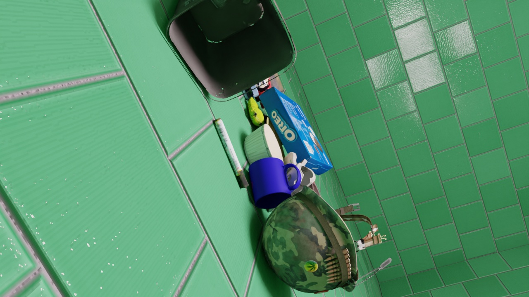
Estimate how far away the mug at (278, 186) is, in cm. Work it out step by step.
Endpoints: (249, 179), (301, 179)
Actual size: about 11.0 cm
Apparent size = 301 - 249 = 52 px
Focal length: about 380 px
Depth = focal length * actual size / apparent size = 380 * 11.0 / 52 = 80.4 cm
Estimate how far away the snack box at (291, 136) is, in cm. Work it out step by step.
Endpoints: (271, 87), (318, 175)
Actual size: about 28.4 cm
Apparent size = sqrt((318 - 271)^2 + (175 - 87)^2) = 100 px
Depth = focal length * actual size / apparent size = 380 * 28.4 / 100 = 107.9 cm
